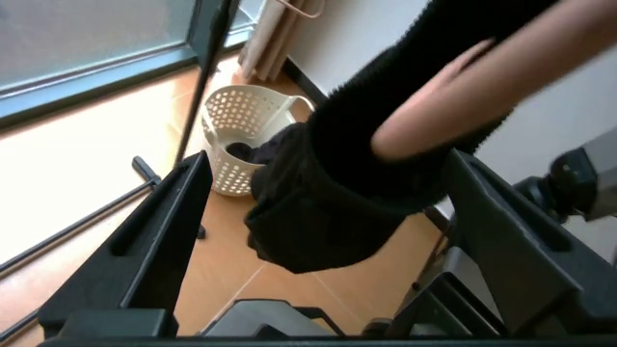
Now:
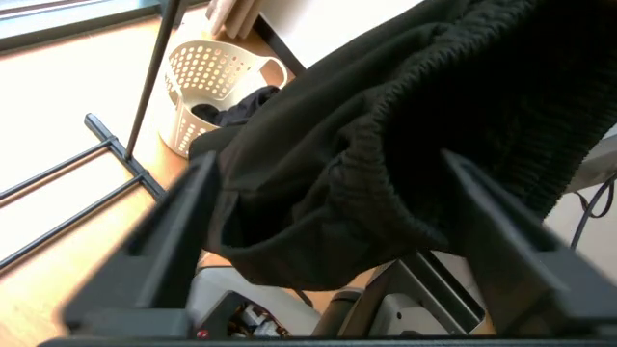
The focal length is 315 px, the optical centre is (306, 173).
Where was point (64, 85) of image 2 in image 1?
[115, 132]
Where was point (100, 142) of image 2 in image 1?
[145, 182]
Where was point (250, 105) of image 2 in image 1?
[280, 141]
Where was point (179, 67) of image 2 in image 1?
[215, 111]
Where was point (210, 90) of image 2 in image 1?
[243, 129]
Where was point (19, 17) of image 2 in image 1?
[83, 78]
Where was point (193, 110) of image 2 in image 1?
[227, 149]
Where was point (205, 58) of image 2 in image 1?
[238, 100]
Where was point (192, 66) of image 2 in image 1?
[226, 108]
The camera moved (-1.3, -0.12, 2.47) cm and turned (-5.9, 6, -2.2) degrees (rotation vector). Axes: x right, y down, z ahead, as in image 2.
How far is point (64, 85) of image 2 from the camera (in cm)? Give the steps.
In image 1: (115, 132)
Lens distortion: small
Without the rotation = (115, 132) rotated by (5.9, -6, 2.2) degrees = (64, 85)
Parallax in x = 64 - 64 = 0 px, too small to triangulate
Depth ≈ 105.3 cm
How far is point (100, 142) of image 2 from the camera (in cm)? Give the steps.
In image 1: (145, 182)
Lens distortion: small
Without the rotation = (145, 182) rotated by (5.9, -6, 2.2) degrees = (101, 142)
Parallax in x = 101 - 100 = 1 px, too small to triangulate
Depth ≈ 103.0 cm
